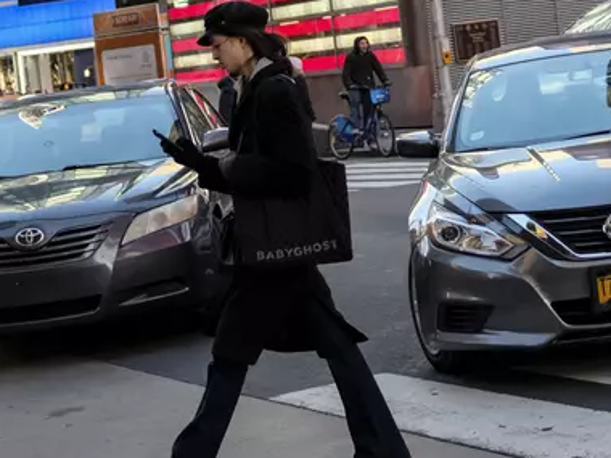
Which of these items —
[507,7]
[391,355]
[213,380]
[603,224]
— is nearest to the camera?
[213,380]

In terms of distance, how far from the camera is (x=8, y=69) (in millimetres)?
73447

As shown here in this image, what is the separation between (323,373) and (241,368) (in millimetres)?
2702

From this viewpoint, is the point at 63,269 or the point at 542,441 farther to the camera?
the point at 63,269

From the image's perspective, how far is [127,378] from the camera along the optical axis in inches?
381

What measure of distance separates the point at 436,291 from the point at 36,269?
299 cm

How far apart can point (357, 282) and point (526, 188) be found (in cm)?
420

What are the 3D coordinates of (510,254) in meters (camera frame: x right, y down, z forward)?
(0.92, 0.12, 7.82)

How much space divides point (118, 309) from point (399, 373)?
214 centimetres

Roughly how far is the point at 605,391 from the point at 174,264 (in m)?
3.38

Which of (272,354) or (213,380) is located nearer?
(213,380)

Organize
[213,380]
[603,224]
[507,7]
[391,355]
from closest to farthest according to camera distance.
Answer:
[213,380], [603,224], [391,355], [507,7]

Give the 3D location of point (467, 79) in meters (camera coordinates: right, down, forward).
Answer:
(0.93, -0.86, 9.95)

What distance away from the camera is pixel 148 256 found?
33.5 feet

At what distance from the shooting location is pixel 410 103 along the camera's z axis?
32.6 metres

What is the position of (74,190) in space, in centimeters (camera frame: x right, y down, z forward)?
(-141, -24, 1073)

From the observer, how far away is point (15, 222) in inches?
405

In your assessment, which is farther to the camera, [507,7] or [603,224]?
[507,7]

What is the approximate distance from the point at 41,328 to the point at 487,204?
3.33 metres

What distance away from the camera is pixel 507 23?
32.3 metres

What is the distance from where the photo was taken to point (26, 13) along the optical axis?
235 ft

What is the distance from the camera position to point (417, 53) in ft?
107

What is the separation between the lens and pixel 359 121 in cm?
2797
